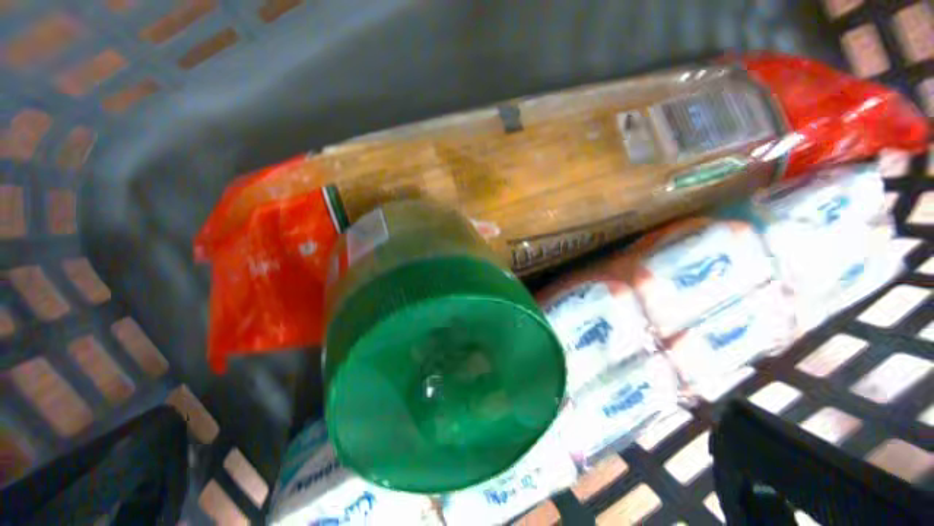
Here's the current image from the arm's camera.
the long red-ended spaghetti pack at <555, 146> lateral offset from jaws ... 0.035 m right.
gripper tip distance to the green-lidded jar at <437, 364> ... 0.015 m.
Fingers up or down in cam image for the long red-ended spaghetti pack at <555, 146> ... Up.
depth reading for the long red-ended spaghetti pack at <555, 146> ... 0.189 m.
